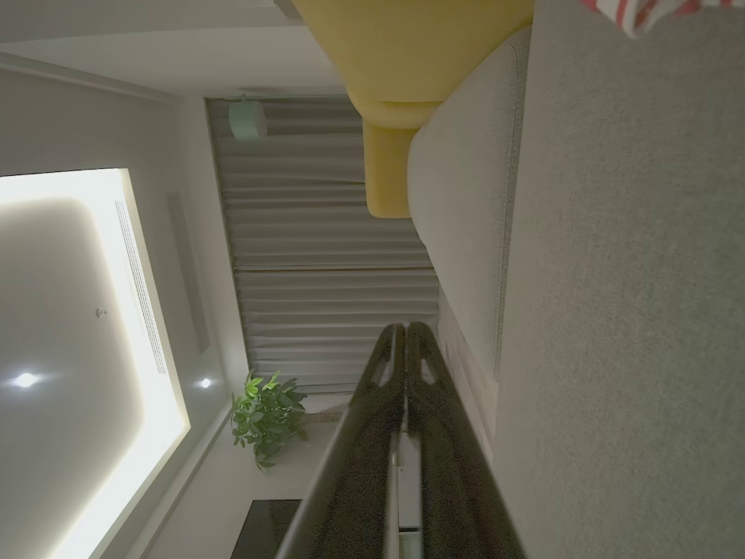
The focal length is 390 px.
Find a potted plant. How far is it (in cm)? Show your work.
Position in the image: (269, 410)
Endpoints: (236, 442), (298, 392)
Apparent size = √((298 − 236)² + (442 − 392)²) = 80 px
Physical size ≈ 72.5 cm
Distance from the camera = focal length × physical size ÷ apparent size = 390 × 72.5 ÷ 80 = 353.4 cm
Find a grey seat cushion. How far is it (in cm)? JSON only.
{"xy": [488, 122], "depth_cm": 57.9}
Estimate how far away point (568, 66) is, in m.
0.262
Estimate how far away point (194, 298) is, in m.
3.719
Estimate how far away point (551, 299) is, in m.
0.282
